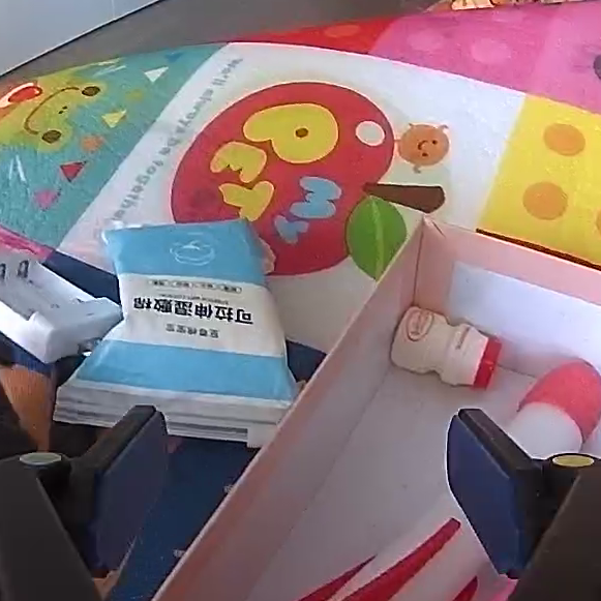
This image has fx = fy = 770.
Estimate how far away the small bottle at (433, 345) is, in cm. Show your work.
Actual size ≈ 4.4 cm
Edge pixels: (396, 332), (494, 367)
Size in pixels = √((494 − 396)² + (367 − 332)²) = 104 px
Depth = focal length × actual size / size in pixels = 770 × 4.4 / 104 = 32.6 cm
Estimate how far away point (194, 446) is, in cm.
30.3
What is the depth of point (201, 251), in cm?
33.0
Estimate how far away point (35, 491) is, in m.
0.084
